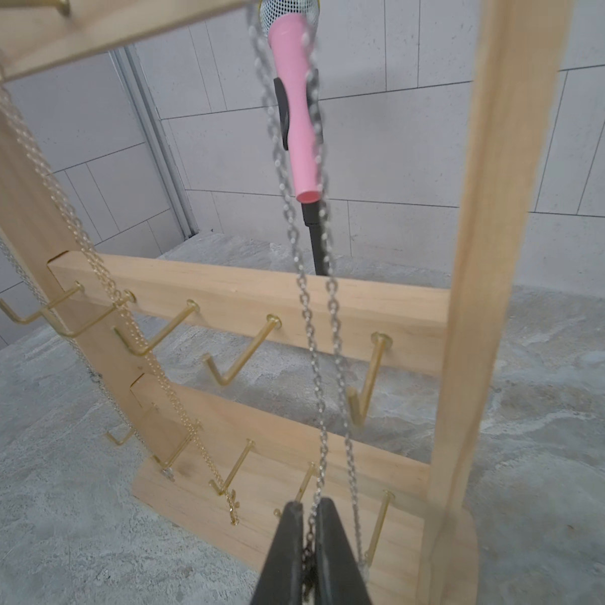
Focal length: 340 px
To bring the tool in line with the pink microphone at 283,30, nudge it left.
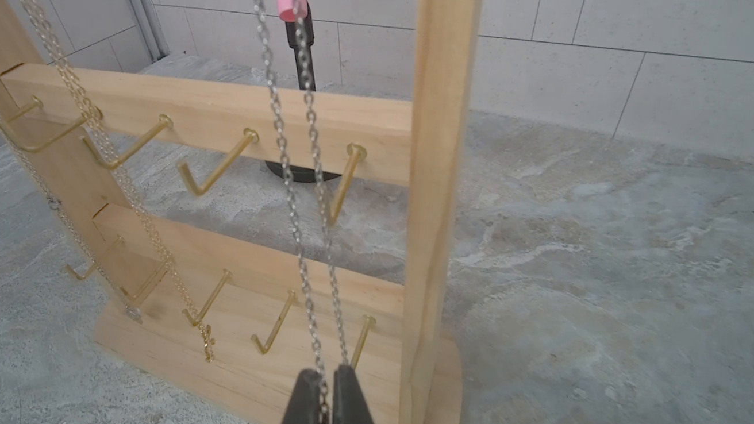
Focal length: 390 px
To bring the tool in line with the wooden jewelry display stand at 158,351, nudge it left.
